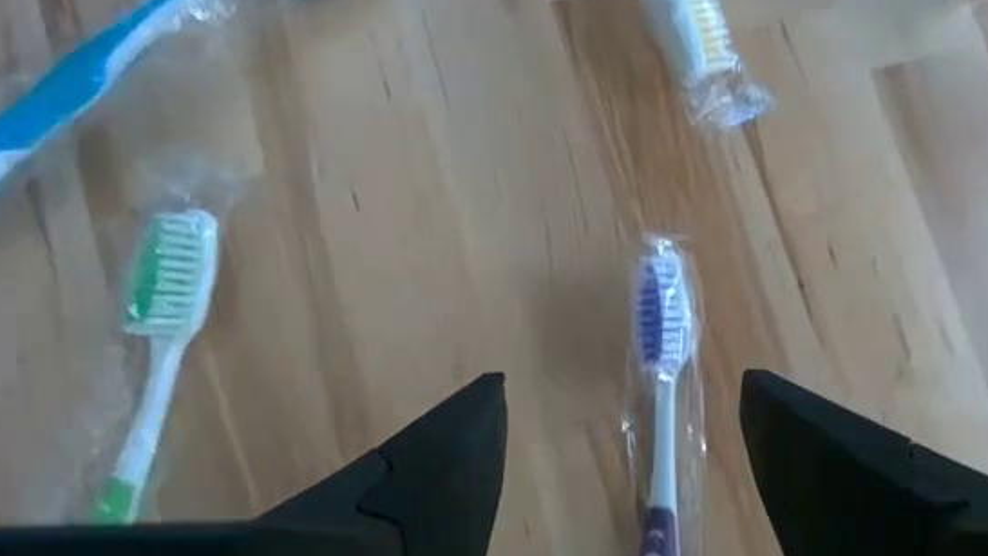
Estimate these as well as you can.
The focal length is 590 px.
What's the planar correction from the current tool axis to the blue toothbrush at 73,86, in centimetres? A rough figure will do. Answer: 13 centimetres left; 5 centimetres up.
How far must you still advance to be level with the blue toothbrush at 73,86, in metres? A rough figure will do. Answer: 0.05 metres.
